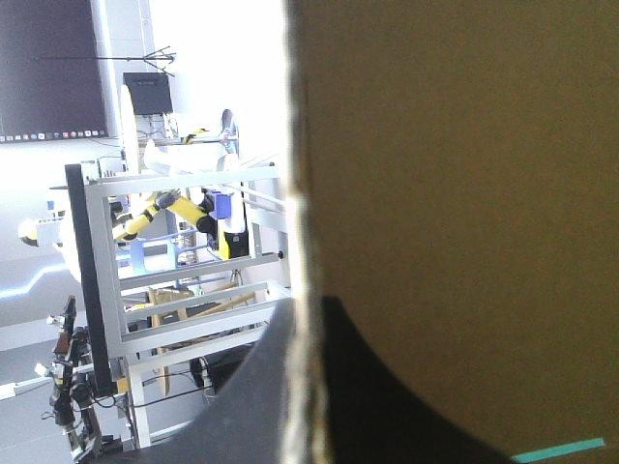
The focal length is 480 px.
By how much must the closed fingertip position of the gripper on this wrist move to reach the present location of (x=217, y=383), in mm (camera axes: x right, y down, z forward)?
(-483, 917, 2483)

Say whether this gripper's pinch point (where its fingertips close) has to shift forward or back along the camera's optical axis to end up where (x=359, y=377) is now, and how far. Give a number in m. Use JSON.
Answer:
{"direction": "back", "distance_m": 0.039}

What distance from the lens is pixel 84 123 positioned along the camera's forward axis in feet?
16.85

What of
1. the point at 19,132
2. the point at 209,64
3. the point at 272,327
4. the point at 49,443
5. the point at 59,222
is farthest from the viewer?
the point at 19,132

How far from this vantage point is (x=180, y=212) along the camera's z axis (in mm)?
4777

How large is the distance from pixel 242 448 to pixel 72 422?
2.35m

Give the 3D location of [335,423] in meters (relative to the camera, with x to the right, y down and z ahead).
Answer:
(0.004, 0.031, 0.069)

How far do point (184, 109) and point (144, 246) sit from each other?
1499mm

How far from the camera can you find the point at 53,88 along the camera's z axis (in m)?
5.00

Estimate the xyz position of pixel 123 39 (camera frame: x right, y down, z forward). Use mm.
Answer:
(-1973, -1833, 5213)

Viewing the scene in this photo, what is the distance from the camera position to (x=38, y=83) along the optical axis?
493.0 cm

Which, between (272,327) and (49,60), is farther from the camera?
(49,60)

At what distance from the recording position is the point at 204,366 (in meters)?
2.67

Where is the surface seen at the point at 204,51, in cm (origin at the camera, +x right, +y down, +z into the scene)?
(-92.5, -143.2, 438.0)

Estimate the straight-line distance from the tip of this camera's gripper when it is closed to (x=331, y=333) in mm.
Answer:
24

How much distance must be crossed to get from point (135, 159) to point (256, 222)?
1599mm

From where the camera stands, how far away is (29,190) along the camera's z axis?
4.89 metres

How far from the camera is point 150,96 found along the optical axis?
213.17 inches

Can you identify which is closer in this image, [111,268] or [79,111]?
[111,268]

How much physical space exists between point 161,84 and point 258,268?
2.84 m

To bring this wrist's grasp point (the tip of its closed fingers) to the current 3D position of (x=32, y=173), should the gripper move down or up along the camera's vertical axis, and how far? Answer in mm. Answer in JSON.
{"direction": "up", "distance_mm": 387}

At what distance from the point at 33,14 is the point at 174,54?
1.39 meters

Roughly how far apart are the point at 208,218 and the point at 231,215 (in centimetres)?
178.1

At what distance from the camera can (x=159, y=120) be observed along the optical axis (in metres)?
5.45

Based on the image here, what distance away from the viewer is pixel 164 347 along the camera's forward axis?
7.364 feet

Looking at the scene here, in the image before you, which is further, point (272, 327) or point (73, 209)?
point (73, 209)

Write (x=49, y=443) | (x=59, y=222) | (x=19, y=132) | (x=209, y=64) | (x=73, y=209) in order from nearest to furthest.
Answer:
(x=73, y=209)
(x=59, y=222)
(x=49, y=443)
(x=209, y=64)
(x=19, y=132)
